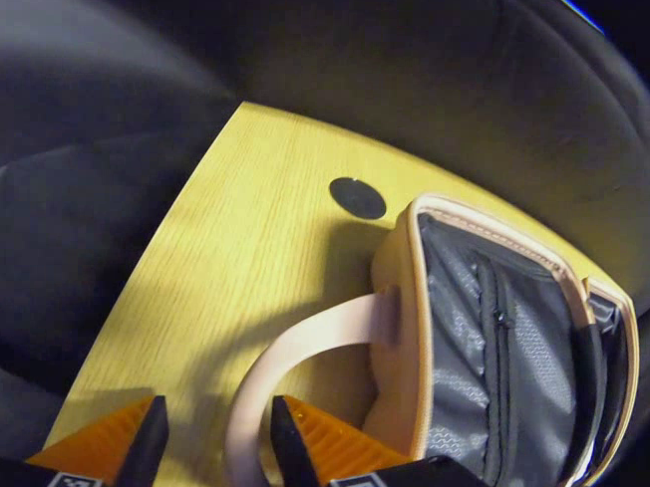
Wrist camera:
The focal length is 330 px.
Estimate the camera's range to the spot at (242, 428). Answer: around 109 mm
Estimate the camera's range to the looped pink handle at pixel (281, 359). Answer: around 132 mm
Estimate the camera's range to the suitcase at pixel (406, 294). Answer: around 163 mm
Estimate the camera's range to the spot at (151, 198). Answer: around 303 mm
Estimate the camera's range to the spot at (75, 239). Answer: around 245 mm
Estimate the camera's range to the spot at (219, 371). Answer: around 163 mm
